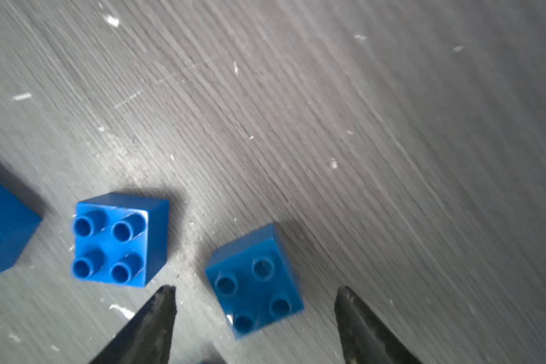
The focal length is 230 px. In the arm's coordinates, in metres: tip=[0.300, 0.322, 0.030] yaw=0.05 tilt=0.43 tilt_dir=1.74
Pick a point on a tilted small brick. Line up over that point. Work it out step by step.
Tilted small brick: at (255, 280)
Where the gripper would land: (267, 296)
Offset right in the picture ≈ -0.005 m
Offset up in the picture ≈ 0.009 m
Picture right, in the arm's axes = (cos(yaw), sin(yaw)) = (cos(0.05), sin(0.05)) = (0.999, 0.050)
Picture up, in the arm's axes = (-sin(yaw), cos(yaw)) = (-0.050, 0.999)
Move = offset right · picture right + offset up · picture up = -0.005 · (0.999, 0.050) + 0.009 · (-0.050, 0.999) = (-0.005, 0.009) m
Target = tip + move = (0.300, 0.322) + (-0.005, 0.009) = (0.295, 0.331) m
Length of the move = √((-0.005)² + 0.009²) = 0.010 m
Already lined up (within 0.02 m)? 0.010 < 0.02, so yes
